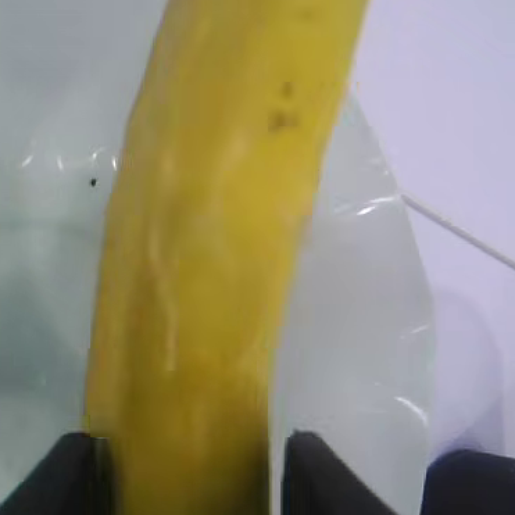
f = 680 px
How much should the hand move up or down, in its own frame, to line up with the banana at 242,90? 2.6 in up
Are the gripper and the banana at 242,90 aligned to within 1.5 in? no
